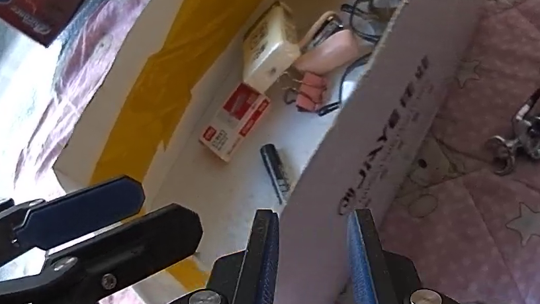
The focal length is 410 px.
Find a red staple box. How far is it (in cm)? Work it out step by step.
Location: (235, 122)
Edge pixels: (210, 150), (255, 91)
Apparent size = √((255 − 210)² + (150 − 91)²) = 74 px
Actual size ≈ 6.8 cm
Depth = focal length × actual size ÷ apparent size = 410 × 6.8 ÷ 74 = 37.7 cm
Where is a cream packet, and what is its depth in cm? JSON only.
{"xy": [272, 52], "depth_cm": 33.2}
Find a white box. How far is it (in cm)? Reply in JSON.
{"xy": [378, 89], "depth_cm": 20.0}
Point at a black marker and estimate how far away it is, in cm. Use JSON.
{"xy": [275, 171], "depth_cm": 32.5}
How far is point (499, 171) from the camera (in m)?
0.254
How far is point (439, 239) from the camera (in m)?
0.255
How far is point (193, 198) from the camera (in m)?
0.366
